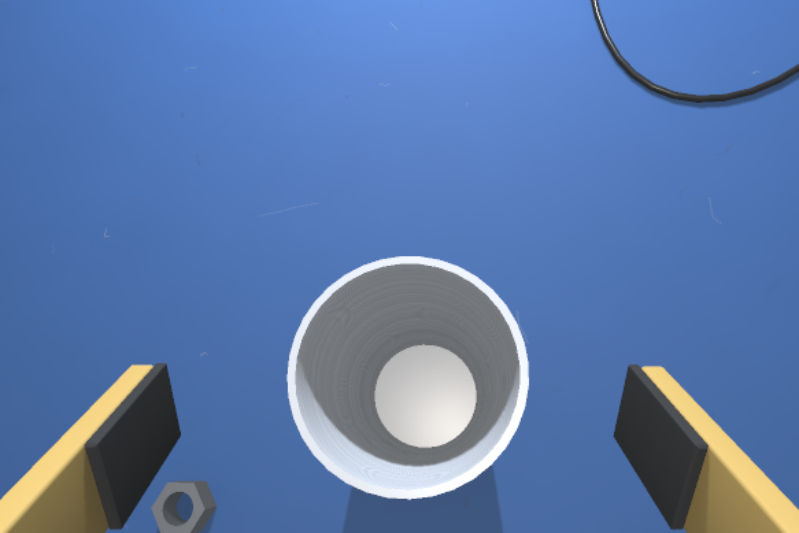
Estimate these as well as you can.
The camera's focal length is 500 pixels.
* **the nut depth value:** 27.0 cm
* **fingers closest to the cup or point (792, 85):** The cup
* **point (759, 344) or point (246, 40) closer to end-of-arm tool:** Point (759, 344)
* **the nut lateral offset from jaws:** 12.2 cm to the left
